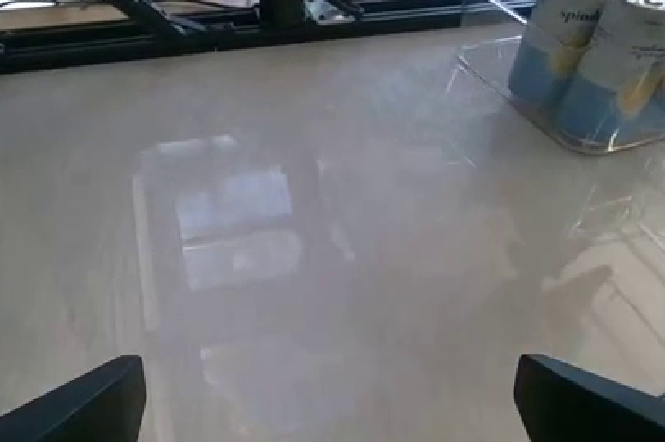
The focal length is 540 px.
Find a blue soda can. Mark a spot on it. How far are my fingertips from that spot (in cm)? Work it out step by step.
Where the fingertips would meet: at (337, 378), depth ≈ 10.9 cm
Blue soda can: at (642, 33), depth ≈ 42.4 cm
Forward = object depth - fingertip depth = 42.4 - 10.9 = 31.5 cm
Right of the fingertips ≈ 27.6 cm
Down from the fingertips ≈ -22.3 cm
Distance = sqrt(forward^2 + right^2 + down^2) = sqrt(31.5^2 + 27.6^2 + (-22.3)^2) = 47.4 cm
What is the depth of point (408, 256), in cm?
41.4
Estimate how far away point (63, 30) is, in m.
0.63
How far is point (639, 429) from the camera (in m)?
0.07
